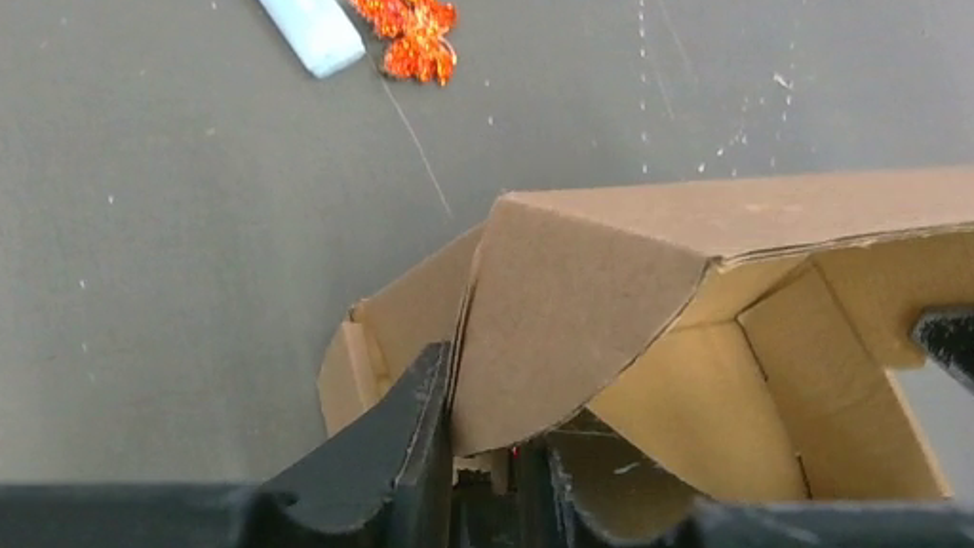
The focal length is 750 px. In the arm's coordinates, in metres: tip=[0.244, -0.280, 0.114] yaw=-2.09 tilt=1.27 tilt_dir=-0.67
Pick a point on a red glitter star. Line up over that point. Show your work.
Red glitter star: at (406, 16)
Going straight down, the gripper lands at: (482, 361)
Error right in the picture ≈ 0.006 m, after correcting for the viewing angle (in raw pixels, the point is left of the landing spot)
Error up in the picture ≈ 0.152 m
Picture right, in the arm's axes = (cos(yaw), sin(yaw)) = (cos(-2.09), sin(-2.09)) = (-0.496, -0.868)
Picture up, in the arm's axes = (-sin(yaw), cos(yaw)) = (0.868, -0.496)
Move = error right · picture right + error up · picture up = 0.006 · (-0.496, -0.868) + 0.152 · (0.868, -0.496) = (0.129, -0.081) m
Target = tip + move = (0.244, -0.280) + (0.129, -0.081) = (0.373, -0.361) m
Length of the move = √(0.129² + (-0.081)²) = 0.152 m
Lined up before the move (within 0.02 m)? 0.152 ≥ 0.02, so no
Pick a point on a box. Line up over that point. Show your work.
Box: at (723, 320)
Going straight down, the gripper lands at: (482, 361)
Error right in the picture ≈ 0.140 m
Error up in the picture ≈ 0.048 m
Picture right, in the arm's axes = (cos(yaw), sin(yaw)) = (cos(-2.09), sin(-2.09)) = (-0.496, -0.868)
Picture up, in the arm's axes = (-sin(yaw), cos(yaw)) = (0.868, -0.496)
Move = error right · picture right + error up · picture up = 0.140 · (-0.496, -0.868) + 0.048 · (0.868, -0.496) = (-0.028, -0.145) m
Target = tip + move = (0.244, -0.280) + (-0.028, -0.145) = (0.216, -0.425) m
Length of the move = √((-0.028)² + (-0.145)²) = 0.148 m
Lined up before the move (within 0.02 m)? 0.148 ≥ 0.02, so no
